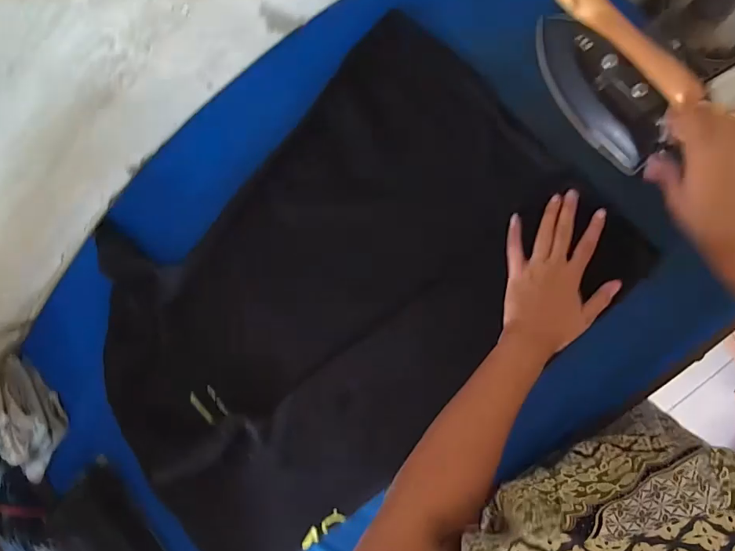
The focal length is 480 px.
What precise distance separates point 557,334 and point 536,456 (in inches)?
5.35

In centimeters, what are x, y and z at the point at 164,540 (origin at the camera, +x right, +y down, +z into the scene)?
(-33.6, 39.2, 62.0)

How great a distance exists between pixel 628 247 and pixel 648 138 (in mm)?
120

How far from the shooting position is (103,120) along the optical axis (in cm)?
48.2

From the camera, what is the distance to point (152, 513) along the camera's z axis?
61.2 cm

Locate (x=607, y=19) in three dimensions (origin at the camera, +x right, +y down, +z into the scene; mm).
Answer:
(207, -245, 361)

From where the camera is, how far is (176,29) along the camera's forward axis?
0.438 m

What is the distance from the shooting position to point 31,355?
2.305 ft

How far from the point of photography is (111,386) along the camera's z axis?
63.3cm

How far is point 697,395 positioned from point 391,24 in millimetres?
1151

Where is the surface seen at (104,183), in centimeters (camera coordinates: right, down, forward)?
(-36.4, -13.1, 58.3)

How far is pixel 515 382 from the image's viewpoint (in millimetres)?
398

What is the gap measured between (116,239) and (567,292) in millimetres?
582

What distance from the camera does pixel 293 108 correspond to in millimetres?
539

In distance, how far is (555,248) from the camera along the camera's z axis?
463 mm

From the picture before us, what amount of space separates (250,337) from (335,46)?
1.170 feet

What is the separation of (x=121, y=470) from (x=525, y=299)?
2.084 ft

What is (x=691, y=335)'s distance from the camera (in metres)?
0.449
